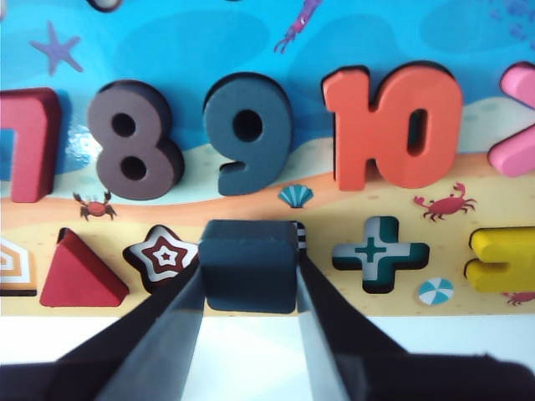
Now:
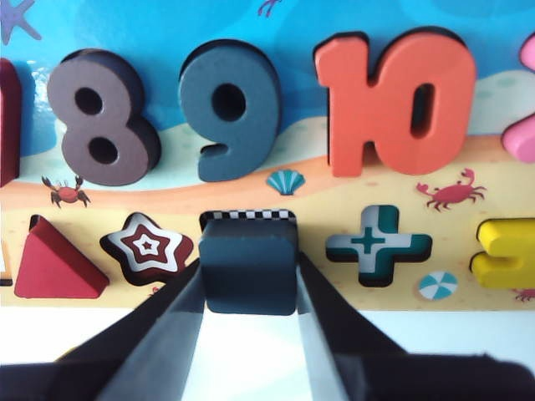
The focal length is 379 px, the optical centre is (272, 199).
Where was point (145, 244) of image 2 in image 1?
[164, 255]
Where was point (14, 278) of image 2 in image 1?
[40, 288]
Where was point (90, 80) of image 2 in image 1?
[126, 107]
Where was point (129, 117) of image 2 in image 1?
[158, 139]
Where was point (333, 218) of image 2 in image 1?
[338, 229]
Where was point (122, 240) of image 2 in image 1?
[143, 251]
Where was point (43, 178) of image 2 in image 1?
[75, 194]
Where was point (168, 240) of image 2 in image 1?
[186, 251]
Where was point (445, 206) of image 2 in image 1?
[440, 217]
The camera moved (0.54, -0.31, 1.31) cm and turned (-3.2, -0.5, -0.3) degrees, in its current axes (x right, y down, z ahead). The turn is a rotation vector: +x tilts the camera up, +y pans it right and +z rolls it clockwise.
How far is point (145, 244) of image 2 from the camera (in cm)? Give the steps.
Match in image 1: (164, 255)
Lens distortion: small
Without the rotation = (164, 255) rotated by (3.2, 0.5, 0.3) degrees = (168, 233)
Disparity in x = 168 - 145 = 23 px
Pixels from centre = 168 - 272 = -104 px
Depth = (focal length * move right - pixels from centre * move ahead) / disparity = (379 * 0.54 - (-104) * 1.31) / 23 = (204.66 - (-136.24)) / 23 = 340.9 / 23 = 14.8 cm
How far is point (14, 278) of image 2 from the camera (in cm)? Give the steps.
Match in image 1: (40, 288)
Lens distortion: small
Without the rotation = (40, 288) rotated by (3.2, 0.5, 0.3) degrees = (47, 264)
Disparity in x = 47 - 14 = 33 px
Pixels from centre = 47 - 272 = -225 px
Depth = (focal length * move right - pixels from centre * move ahead) / disparity = (379 * 0.54 - (-225) * 1.31) / 33 = (204.66 - (-294.75)) / 33 = 499.41 / 33 = 15.1 cm
